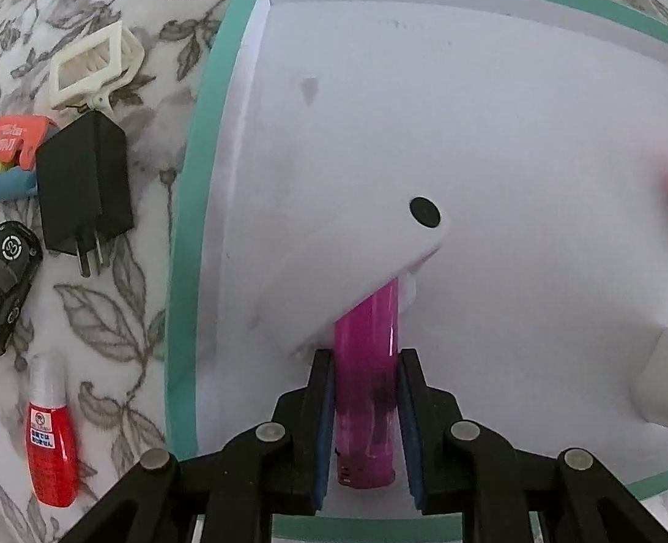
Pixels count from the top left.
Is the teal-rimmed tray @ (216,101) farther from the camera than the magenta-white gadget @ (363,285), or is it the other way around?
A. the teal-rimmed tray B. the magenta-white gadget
A.
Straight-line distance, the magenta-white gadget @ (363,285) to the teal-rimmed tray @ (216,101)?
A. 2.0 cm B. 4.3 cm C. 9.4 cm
C.
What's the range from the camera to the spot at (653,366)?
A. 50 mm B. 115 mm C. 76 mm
B.
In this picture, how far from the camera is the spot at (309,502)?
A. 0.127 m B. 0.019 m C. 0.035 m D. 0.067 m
D.
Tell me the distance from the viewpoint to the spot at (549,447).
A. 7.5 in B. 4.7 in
B.
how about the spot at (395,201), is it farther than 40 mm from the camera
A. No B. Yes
B.
